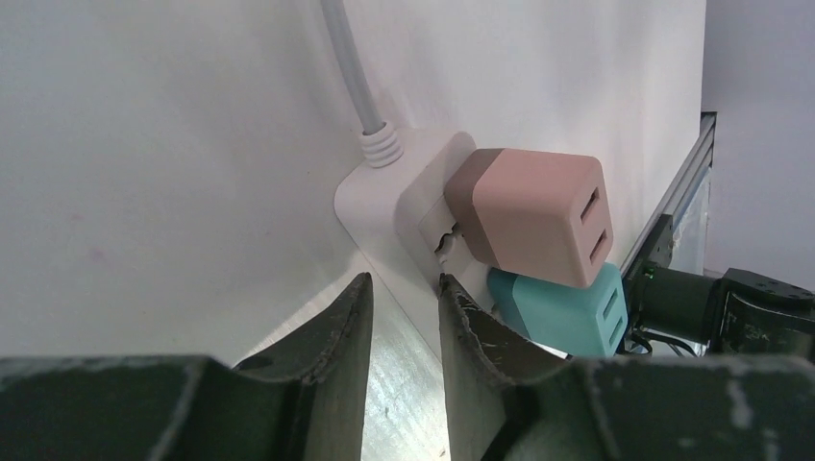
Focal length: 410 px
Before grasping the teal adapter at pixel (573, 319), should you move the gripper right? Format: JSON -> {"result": true}
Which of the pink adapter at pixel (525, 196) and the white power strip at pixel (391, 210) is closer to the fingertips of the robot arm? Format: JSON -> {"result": "white power strip"}
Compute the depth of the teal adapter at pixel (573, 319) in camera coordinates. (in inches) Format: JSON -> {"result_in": 5.9}
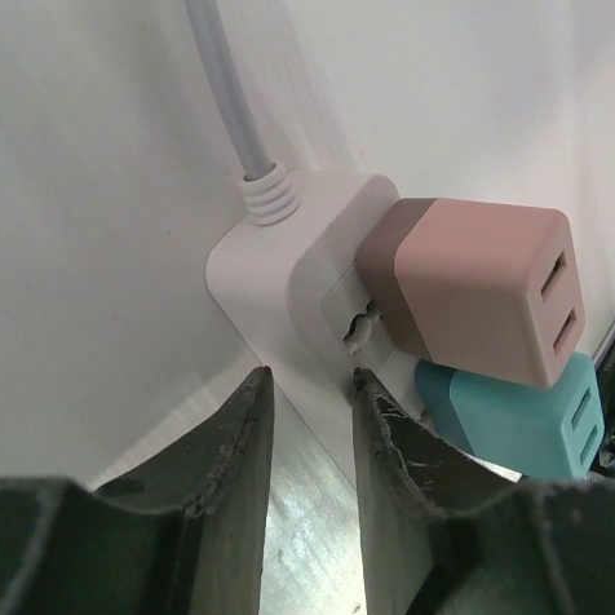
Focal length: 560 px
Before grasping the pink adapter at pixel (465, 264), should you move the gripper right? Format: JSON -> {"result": true}
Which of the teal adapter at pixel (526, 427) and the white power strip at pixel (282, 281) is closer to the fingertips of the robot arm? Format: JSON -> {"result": "white power strip"}
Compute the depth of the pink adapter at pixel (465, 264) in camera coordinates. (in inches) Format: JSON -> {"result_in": 4.7}
